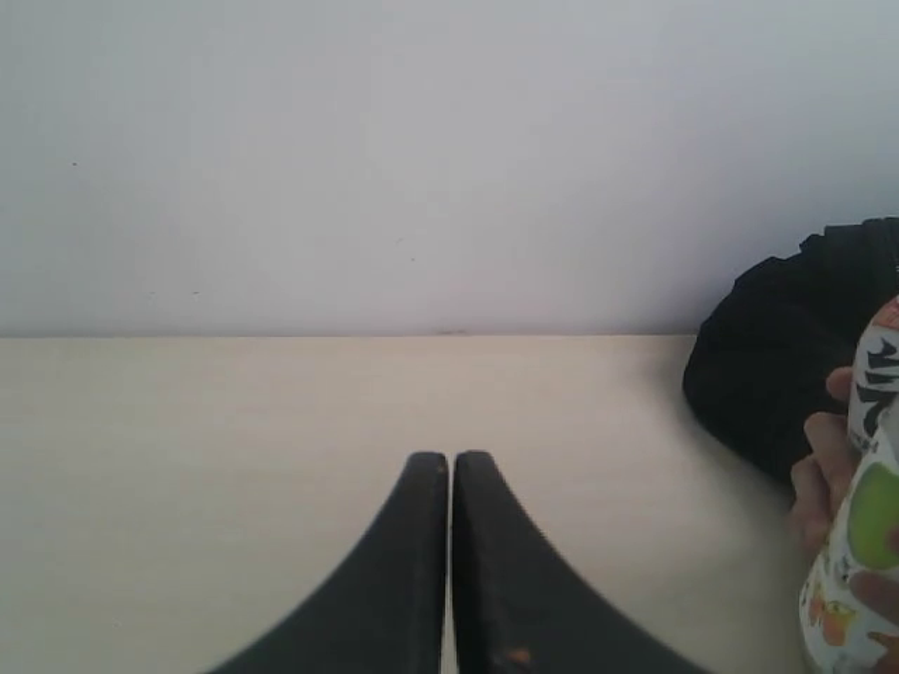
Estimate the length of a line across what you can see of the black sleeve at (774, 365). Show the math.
Actual size ≈ 15.3 cm
Edge pixels: (720, 438), (829, 293)
Apparent size = √((829 - 720)² + (438 - 293)²) = 181 px
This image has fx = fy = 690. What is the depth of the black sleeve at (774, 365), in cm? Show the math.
Depth = focal length × actual size / apparent size = 690 × 15.3 / 181 = 58.3 cm
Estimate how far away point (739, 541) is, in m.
0.46
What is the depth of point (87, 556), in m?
0.41
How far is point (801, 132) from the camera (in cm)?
69.9
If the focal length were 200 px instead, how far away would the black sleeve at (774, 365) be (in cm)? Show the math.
Depth = focal length × actual size / apparent size = 200 × 15.3 / 181 = 16.9 cm
